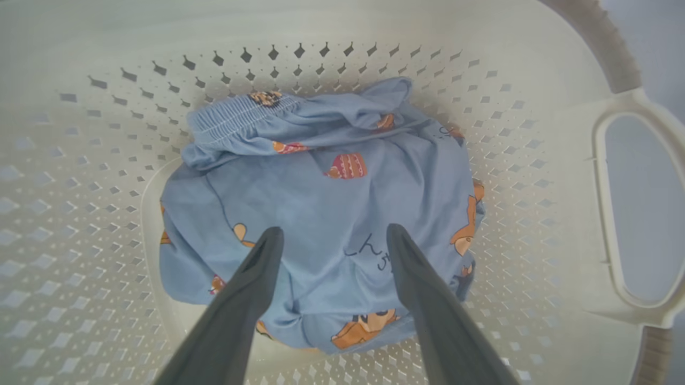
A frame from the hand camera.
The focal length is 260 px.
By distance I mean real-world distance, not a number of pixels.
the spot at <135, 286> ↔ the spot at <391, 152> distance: 19.0 cm
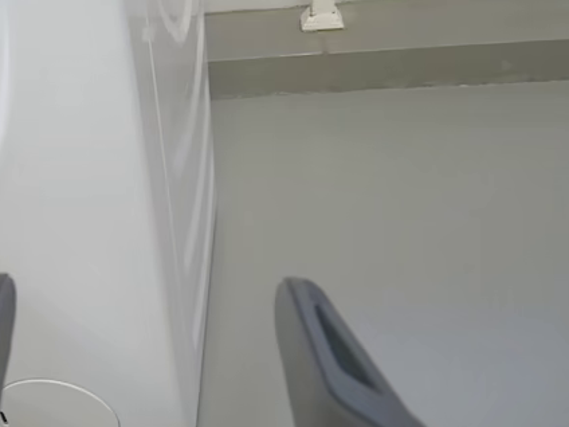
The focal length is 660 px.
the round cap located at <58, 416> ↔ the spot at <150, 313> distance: 15.0 cm
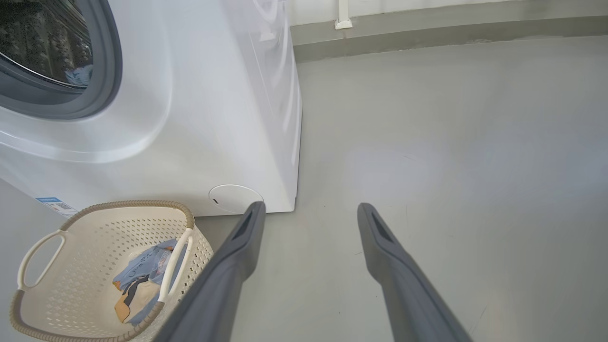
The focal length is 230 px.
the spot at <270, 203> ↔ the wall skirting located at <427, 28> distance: 88.1 cm
